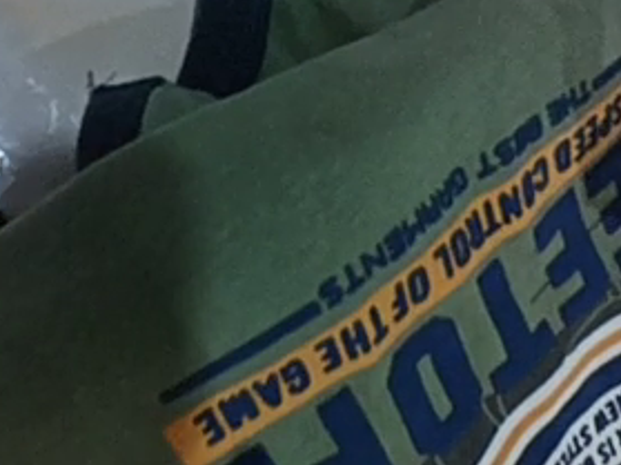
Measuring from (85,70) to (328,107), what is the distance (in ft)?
0.20

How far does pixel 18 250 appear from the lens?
0.11m

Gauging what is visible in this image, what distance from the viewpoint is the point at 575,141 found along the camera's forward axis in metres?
0.15

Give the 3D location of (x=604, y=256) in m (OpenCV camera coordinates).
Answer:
(0.065, 0.006, 0.160)

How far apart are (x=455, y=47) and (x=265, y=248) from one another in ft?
0.17

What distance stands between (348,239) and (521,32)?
5.4 centimetres

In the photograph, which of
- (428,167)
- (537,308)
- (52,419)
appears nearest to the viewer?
(52,419)

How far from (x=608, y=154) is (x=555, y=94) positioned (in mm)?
24

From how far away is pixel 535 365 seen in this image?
15.3 cm

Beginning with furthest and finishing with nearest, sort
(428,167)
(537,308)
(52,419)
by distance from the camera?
1. (537,308)
2. (428,167)
3. (52,419)

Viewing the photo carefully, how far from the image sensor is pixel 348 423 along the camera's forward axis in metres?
0.13

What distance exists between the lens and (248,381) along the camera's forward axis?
0.397 ft

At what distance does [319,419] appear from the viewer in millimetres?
130

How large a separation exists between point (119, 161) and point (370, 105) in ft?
0.14

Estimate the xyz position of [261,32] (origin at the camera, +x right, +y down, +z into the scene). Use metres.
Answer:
(-0.010, -0.042, 0.157)

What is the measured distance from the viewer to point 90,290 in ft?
0.37

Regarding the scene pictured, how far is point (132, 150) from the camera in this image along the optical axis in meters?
0.12

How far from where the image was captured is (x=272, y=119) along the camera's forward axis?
0.12 meters

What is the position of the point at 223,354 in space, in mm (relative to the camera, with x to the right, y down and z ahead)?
(-13, 19, 118)

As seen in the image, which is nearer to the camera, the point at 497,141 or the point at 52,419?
the point at 52,419

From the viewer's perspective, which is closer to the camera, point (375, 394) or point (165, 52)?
point (375, 394)
